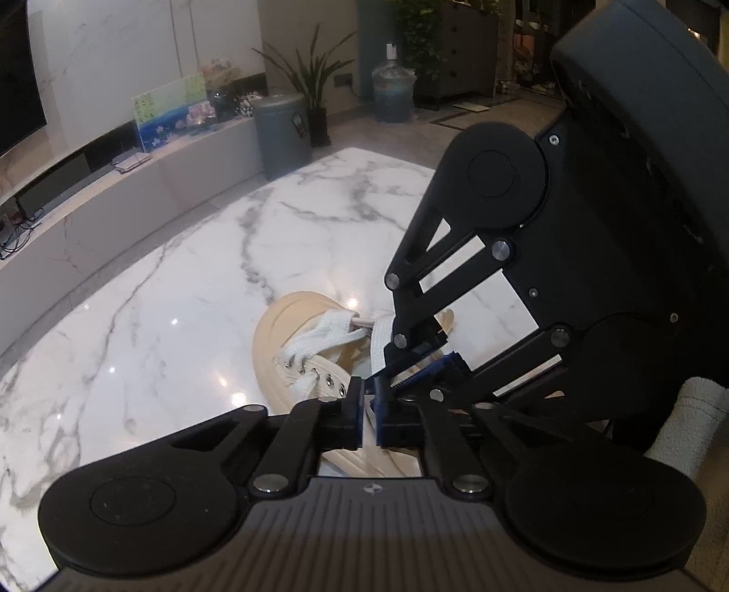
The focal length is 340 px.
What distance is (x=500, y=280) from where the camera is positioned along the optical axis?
0.395 meters

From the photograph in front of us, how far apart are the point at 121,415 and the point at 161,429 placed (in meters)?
0.062

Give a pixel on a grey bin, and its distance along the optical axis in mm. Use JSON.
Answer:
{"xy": [283, 132], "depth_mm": 1340}

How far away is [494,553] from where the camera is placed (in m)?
0.037

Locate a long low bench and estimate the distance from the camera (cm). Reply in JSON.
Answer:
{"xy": [91, 182], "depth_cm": 111.7}

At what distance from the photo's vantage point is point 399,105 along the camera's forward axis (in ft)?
6.539

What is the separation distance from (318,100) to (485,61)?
6.067ft

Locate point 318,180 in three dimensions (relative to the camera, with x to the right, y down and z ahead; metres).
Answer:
(-0.097, -0.228, 0.600)

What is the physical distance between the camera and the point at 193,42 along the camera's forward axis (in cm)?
112.1

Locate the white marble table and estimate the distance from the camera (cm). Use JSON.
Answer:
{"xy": [182, 292], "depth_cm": 40.2}

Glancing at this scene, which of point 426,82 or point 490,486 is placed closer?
point 490,486

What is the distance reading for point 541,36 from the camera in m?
2.869

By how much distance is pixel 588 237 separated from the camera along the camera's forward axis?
8.8 cm

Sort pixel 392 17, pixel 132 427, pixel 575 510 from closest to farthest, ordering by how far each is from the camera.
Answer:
pixel 575 510 < pixel 132 427 < pixel 392 17

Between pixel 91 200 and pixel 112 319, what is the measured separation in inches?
42.83

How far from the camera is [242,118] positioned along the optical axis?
55.09 inches

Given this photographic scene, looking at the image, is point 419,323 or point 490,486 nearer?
point 490,486

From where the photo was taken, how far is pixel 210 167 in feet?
4.458

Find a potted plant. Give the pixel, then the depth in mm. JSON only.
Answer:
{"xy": [315, 78], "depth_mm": 1533}

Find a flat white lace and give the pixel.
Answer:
[328,335]

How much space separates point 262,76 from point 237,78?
0.562 ft

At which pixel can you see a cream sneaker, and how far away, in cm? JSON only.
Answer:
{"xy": [278, 337], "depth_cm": 26.0}

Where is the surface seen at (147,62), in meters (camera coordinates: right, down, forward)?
(-1.036, -1.121, 1.018)
